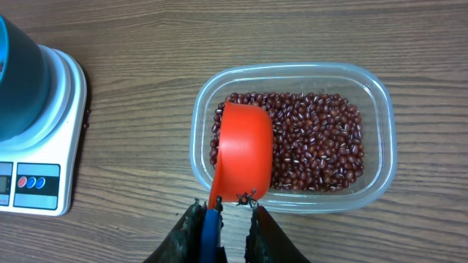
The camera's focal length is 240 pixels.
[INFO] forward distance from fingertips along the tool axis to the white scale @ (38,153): 18 centimetres
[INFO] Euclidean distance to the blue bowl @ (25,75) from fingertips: 28 centimetres
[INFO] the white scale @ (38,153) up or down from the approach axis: down
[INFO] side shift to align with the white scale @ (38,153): left: 25 centimetres
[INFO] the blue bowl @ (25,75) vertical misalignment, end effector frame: up: 2 centimetres
